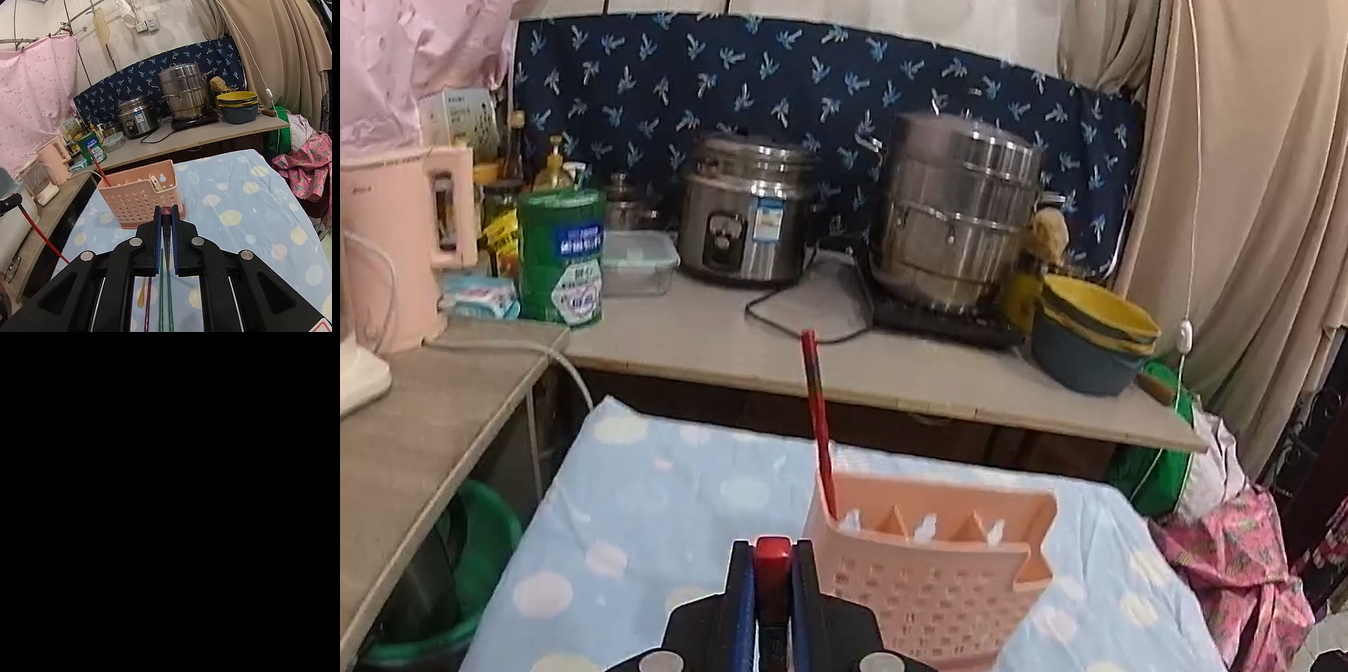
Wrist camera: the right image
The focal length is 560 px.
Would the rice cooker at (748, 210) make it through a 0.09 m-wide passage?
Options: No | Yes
No
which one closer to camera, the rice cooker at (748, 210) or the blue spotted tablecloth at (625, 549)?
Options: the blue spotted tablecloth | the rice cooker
the blue spotted tablecloth
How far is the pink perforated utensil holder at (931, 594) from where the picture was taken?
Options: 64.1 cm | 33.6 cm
33.6 cm
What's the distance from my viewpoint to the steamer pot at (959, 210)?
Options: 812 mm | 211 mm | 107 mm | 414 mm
812 mm
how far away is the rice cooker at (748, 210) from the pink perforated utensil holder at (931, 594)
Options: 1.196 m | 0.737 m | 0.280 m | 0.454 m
0.737 m
